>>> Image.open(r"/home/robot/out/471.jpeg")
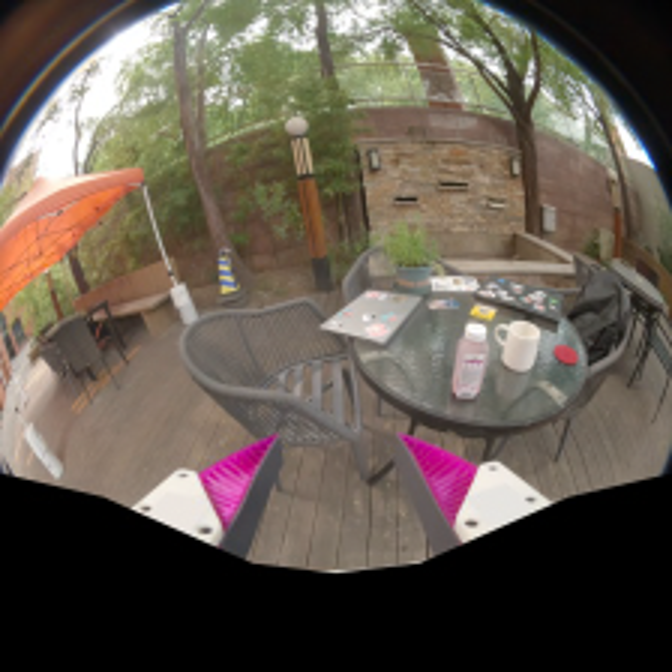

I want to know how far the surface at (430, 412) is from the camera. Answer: approx. 49.0 cm
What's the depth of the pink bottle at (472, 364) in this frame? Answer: approx. 44.7 cm
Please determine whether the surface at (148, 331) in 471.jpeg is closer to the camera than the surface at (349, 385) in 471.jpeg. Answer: no
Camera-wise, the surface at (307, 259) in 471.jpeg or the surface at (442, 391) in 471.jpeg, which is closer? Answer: the surface at (442, 391) in 471.jpeg
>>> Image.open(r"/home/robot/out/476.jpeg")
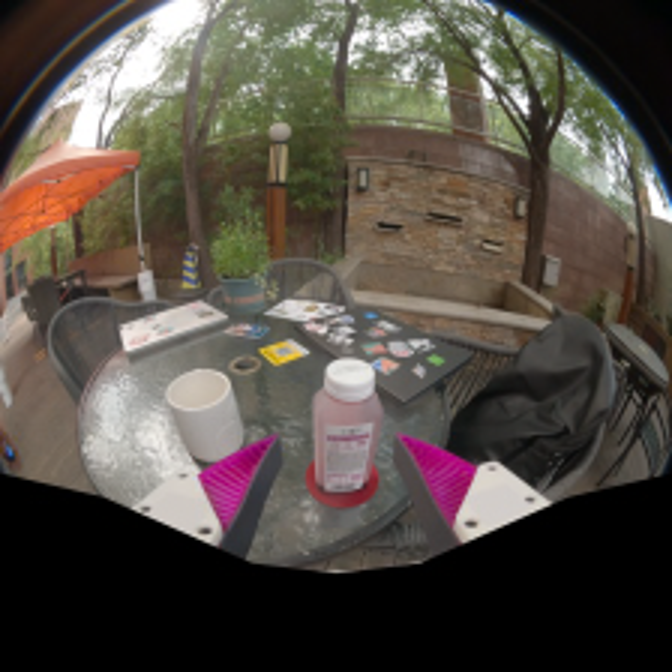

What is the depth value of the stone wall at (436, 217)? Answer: approx. 299.2 cm
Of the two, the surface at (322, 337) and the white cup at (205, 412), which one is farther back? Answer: the surface at (322, 337)
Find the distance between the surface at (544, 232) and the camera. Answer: approx. 262.4 cm
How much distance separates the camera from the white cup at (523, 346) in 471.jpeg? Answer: approx. 49.3 cm
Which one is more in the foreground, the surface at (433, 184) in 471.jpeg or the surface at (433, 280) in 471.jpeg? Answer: the surface at (433, 280) in 471.jpeg
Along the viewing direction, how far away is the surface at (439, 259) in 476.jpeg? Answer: approx. 320.5 cm
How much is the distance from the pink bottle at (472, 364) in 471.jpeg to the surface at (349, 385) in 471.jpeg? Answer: approx. 67.6 cm
